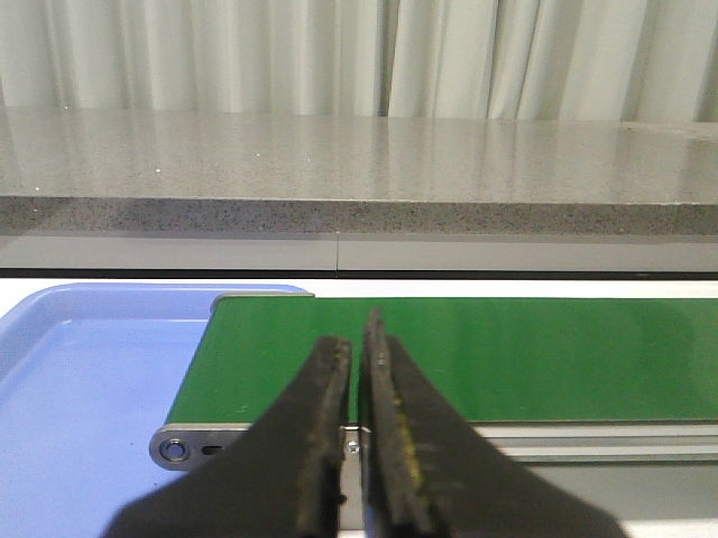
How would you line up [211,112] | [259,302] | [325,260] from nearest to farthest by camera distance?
[259,302]
[325,260]
[211,112]

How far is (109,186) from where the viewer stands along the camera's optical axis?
614 millimetres

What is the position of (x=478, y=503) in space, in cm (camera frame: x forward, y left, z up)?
(6.1, -1.3, -2.9)

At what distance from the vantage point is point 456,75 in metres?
1.165

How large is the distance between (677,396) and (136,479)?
1.087ft

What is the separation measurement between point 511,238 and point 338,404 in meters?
0.562

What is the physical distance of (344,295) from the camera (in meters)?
0.591

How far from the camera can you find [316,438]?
0.247ft

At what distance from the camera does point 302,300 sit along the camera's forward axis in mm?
431

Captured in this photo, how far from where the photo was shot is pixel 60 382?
433mm

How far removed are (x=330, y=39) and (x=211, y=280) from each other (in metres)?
0.722

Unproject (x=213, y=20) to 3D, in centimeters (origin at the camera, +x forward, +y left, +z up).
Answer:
(112.6, 29.8, 45.5)

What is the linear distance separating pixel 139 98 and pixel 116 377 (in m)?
0.897

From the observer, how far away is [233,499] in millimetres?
61

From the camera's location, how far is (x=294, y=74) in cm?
116.2

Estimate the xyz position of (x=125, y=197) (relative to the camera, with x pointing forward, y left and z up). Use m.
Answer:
(0.582, 0.247, 0.049)

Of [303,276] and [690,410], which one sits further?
[303,276]

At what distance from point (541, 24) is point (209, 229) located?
0.863m

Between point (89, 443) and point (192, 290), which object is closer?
point (89, 443)

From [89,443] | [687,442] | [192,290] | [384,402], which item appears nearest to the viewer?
[384,402]

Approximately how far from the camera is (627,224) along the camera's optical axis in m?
0.618

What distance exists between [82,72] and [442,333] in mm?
1052
